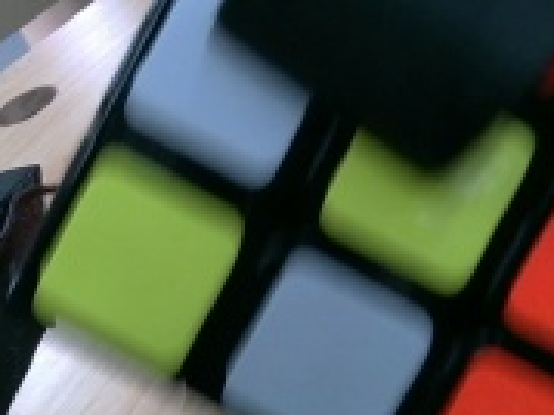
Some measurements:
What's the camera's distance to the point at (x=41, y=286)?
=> Its depth is about 8.0cm.
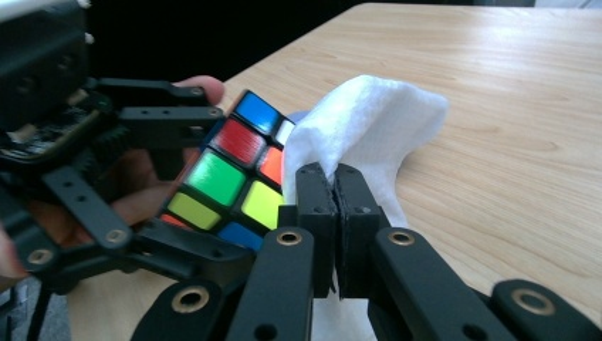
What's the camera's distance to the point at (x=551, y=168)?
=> Its depth is about 21.8cm.
